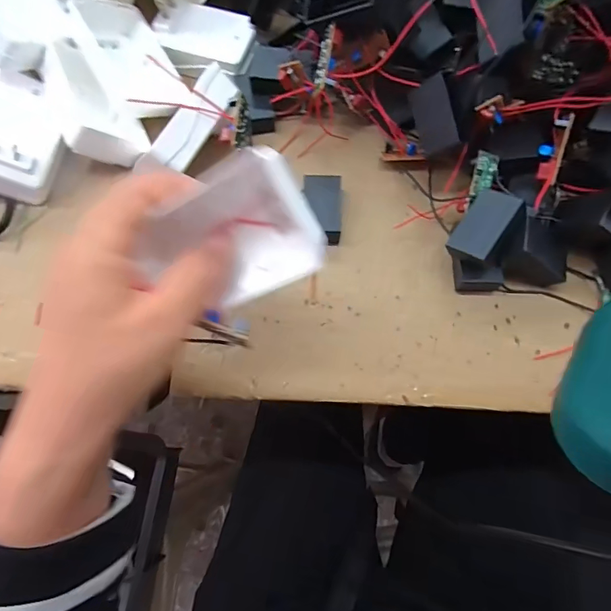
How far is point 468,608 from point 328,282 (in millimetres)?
322

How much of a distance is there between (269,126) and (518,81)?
0.600 ft

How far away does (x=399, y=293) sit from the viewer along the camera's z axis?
0.30m

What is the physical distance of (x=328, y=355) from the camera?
0.935 ft

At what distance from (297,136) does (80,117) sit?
168 millimetres

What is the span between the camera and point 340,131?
0.34m

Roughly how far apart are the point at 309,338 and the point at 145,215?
145mm

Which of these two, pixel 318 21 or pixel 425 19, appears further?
pixel 425 19

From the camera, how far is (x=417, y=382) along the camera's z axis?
0.28 m

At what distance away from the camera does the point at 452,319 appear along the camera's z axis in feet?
0.97

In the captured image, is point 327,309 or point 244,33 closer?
point 327,309

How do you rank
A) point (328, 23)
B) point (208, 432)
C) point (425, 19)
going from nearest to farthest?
point (328, 23)
point (425, 19)
point (208, 432)

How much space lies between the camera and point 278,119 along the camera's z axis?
346 millimetres

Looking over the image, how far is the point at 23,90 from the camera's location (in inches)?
12.17

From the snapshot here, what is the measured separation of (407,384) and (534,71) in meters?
0.23

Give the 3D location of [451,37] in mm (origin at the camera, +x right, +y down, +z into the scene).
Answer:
(109, -200, 310)

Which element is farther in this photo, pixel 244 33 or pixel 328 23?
pixel 244 33

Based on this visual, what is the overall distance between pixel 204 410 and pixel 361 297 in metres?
0.84

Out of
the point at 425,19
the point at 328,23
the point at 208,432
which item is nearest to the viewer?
the point at 328,23

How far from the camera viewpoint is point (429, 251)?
0.31 metres

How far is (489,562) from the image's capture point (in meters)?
0.37

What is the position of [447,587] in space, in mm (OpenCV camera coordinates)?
(132, 262, 386)

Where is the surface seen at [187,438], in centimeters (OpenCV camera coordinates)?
(-28.9, 32.7, 101.7)
